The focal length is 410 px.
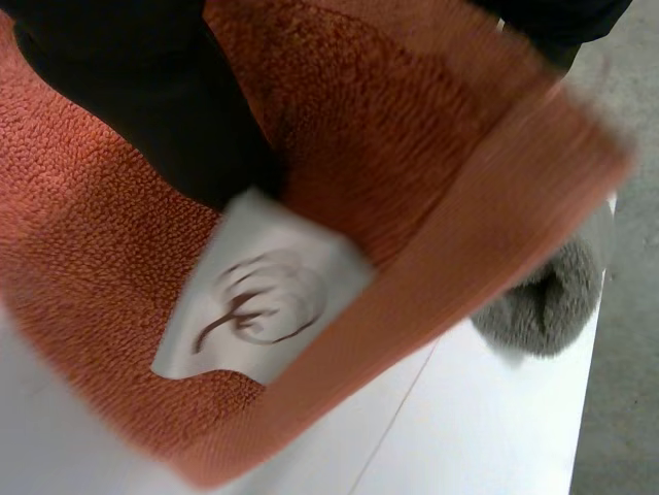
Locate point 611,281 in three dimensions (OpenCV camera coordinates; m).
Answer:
(0.469, 0.061, 0.661)

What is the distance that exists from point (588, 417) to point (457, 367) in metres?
0.79

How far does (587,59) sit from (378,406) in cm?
55.9

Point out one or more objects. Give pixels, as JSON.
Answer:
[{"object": "white label", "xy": [263, 294]}, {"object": "towel", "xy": [94, 268]}]

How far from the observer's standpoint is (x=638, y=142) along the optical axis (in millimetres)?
546

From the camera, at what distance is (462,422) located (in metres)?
0.23

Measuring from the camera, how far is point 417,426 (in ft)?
0.70

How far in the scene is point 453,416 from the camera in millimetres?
228

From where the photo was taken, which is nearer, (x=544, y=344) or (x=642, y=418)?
(x=544, y=344)

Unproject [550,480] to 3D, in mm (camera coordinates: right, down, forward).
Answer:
(140, 148, 251)

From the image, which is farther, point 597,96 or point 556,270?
point 597,96

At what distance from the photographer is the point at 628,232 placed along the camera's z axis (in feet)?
2.00

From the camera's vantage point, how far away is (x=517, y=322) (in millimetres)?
253

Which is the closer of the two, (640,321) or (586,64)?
(586,64)

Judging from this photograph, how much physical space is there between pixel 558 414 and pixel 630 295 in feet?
1.67

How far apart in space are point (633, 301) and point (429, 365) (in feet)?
2.01

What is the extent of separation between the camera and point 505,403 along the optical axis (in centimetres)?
25.3

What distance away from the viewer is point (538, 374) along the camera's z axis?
27.6cm
